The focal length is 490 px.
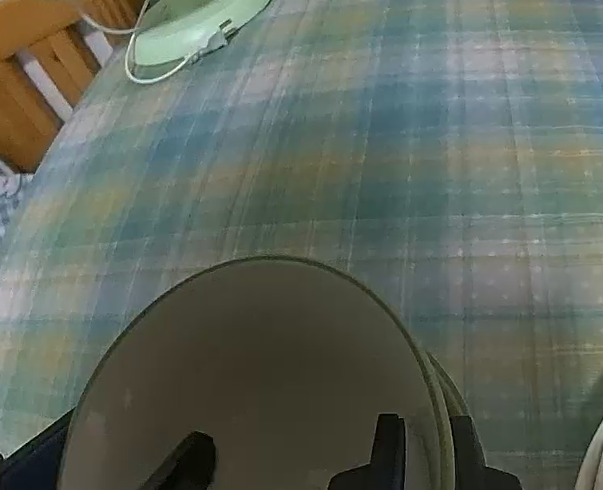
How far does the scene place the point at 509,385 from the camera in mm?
202

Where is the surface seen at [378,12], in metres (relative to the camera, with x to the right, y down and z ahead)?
(0.060, -0.214, 0.413)

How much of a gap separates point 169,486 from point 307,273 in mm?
72

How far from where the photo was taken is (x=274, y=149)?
1.112 feet

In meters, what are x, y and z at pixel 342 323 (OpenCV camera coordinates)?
(0.011, 0.021, 0.133)

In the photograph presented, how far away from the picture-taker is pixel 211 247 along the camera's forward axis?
306 millimetres

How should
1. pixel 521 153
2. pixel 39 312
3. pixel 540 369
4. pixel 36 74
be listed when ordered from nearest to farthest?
pixel 540 369 → pixel 521 153 → pixel 39 312 → pixel 36 74

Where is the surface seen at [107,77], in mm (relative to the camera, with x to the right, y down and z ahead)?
(-226, -189, 506)

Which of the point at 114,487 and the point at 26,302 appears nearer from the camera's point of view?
the point at 114,487

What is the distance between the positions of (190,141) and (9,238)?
0.655 ft

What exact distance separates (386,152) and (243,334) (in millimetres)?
189

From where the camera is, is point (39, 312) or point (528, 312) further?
point (39, 312)

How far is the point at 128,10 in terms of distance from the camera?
605 mm

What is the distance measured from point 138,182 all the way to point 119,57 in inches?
9.92

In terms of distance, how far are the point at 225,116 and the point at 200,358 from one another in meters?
0.265

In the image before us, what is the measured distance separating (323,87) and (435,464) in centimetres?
31.7

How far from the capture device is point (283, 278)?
14.2 centimetres

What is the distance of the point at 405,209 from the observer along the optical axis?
275mm

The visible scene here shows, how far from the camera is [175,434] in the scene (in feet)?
0.513

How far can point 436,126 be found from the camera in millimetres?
306

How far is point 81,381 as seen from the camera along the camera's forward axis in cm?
28.4

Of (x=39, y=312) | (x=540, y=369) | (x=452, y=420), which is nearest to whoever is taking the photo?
(x=452, y=420)

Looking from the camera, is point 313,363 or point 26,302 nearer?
point 313,363
